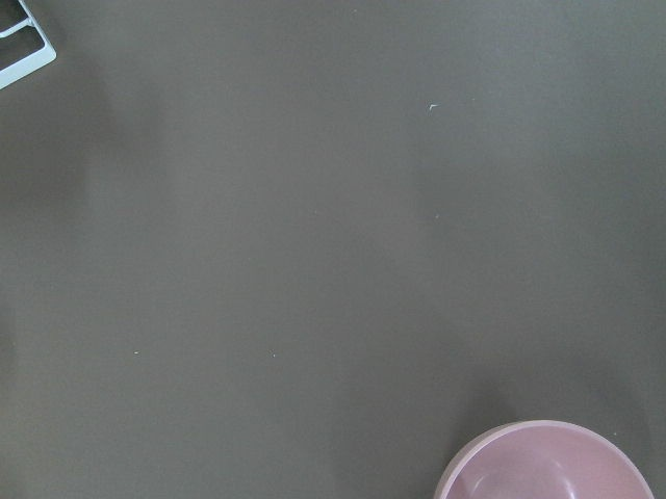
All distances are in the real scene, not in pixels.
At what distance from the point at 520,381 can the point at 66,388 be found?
0.986ft

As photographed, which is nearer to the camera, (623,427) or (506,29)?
(623,427)

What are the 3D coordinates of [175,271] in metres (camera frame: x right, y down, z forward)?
(-0.107, 0.013, 0.327)

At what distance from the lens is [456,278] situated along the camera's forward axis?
0.342 metres

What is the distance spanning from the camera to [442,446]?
12.68 inches

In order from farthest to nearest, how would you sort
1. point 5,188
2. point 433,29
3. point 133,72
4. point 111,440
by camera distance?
1. point 433,29
2. point 133,72
3. point 5,188
4. point 111,440

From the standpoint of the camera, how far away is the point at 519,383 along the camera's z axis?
0.333 meters

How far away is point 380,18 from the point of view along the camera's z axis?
0.371 m

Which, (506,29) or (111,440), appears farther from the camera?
(506,29)

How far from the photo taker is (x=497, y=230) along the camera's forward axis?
0.350 m

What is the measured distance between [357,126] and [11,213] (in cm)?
24.5

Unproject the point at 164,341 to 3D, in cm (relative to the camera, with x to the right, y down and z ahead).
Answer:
(-11.1, 5.9, 31.9)

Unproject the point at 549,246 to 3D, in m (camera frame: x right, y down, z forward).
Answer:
(0.157, -0.004, 0.351)

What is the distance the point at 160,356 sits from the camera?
317 millimetres

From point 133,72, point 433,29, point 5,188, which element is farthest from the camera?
point 433,29

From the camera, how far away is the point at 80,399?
308 millimetres

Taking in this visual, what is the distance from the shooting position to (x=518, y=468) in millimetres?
316

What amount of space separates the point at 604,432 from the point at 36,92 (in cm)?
46.2

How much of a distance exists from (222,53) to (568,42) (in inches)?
10.60

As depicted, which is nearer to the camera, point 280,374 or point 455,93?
point 280,374

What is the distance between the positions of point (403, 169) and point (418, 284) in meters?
0.084

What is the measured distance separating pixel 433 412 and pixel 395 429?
2.8 centimetres

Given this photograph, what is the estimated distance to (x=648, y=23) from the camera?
0.390 metres
